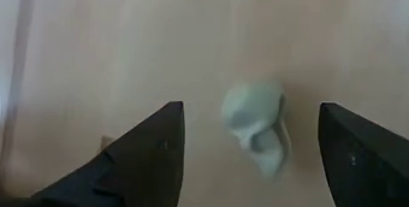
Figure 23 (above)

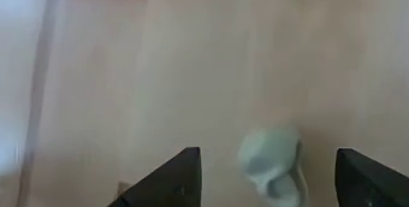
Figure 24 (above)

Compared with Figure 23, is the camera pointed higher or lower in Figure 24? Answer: Higher
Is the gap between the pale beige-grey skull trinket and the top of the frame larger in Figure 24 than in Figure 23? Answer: Yes
